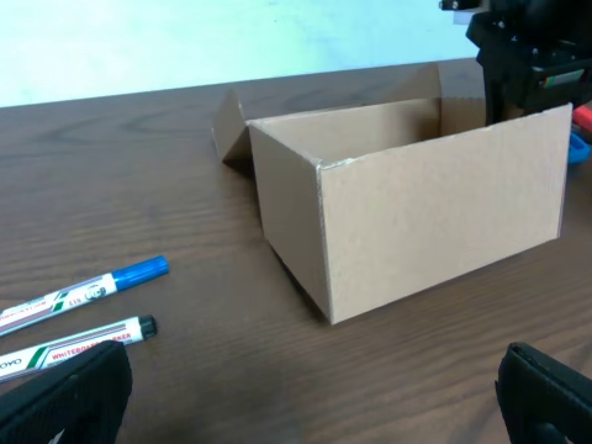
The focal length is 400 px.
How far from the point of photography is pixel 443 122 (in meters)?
0.377

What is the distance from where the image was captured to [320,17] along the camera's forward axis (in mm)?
596

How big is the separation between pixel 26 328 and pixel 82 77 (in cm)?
38.0

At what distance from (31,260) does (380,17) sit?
0.584 meters

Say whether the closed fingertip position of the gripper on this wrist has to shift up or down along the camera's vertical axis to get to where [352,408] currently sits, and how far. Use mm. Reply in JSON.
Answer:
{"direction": "down", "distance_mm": 77}

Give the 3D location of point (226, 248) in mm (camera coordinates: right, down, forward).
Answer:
(-58, 22, 337)

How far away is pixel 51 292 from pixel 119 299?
50 millimetres

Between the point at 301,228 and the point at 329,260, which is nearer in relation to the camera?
the point at 329,260

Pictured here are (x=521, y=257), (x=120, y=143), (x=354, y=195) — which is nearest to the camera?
(x=354, y=195)

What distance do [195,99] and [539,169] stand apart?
44.2 centimetres

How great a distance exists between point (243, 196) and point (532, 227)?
0.814 ft

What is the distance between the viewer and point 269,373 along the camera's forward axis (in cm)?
25.2

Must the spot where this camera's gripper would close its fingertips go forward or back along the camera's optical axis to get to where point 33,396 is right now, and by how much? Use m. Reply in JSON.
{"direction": "back", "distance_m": 0.027}

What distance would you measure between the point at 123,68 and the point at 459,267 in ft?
1.625

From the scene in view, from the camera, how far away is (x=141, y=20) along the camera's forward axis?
1.688 ft

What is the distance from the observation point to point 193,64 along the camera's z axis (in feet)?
1.875

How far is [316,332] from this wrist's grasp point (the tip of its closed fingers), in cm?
18.6

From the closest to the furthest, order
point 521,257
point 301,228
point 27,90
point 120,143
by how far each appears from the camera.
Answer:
point 301,228
point 521,257
point 120,143
point 27,90

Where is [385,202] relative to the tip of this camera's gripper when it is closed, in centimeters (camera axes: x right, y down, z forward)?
(5.1, -4.5, 14.3)

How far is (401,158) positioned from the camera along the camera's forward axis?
23.0 centimetres

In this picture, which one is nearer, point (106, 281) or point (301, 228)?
point (301, 228)

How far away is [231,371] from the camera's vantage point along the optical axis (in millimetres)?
252

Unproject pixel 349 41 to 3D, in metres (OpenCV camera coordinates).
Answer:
(0.086, -0.289, 0.637)

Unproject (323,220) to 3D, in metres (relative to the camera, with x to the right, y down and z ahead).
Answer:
(0.016, -0.001, 0.229)

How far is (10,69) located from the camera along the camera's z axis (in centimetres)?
49.8

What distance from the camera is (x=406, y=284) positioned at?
266 millimetres
